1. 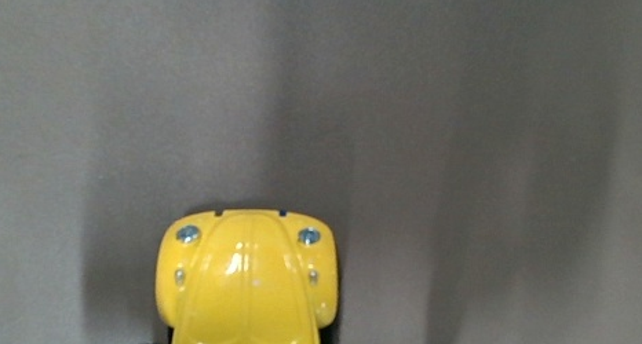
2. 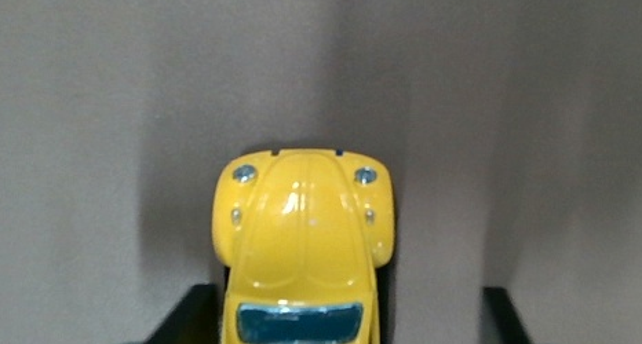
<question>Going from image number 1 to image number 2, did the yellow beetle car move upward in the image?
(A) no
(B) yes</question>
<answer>B</answer>
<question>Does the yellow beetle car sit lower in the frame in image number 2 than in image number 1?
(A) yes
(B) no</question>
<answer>B</answer>
